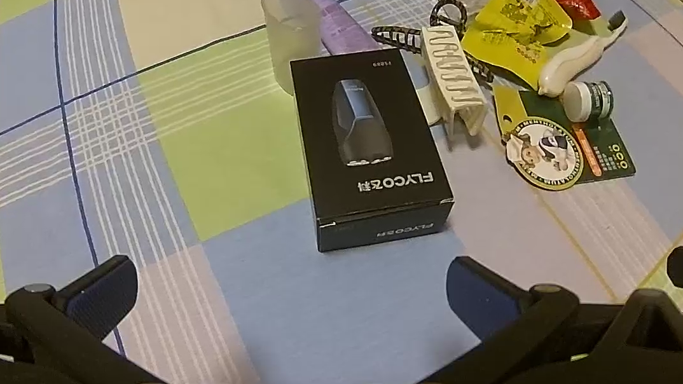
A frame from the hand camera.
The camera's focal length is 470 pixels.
Query: which direction does the yellow snack bag at (508, 34) need to be dragged to reach the black FLYCO box at (377, 180), right or left?
Result: left
Query: width of the black FLYCO box at (377, 180) less than 0.05 m? Return a boolean.
Result: False
Query: On the screen, which way vertically is the yellow snack bag at (508, 34) from the black FLYCO box at (377, 180)? Up or down?
Result: up
